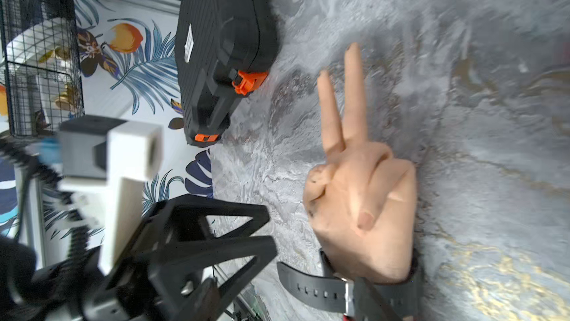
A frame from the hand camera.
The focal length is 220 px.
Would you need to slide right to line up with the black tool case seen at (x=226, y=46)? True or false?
False
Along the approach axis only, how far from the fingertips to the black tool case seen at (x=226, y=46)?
Roughly 25.6 cm
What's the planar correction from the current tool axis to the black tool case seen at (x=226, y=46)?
8.0 cm left, 8.5 cm up
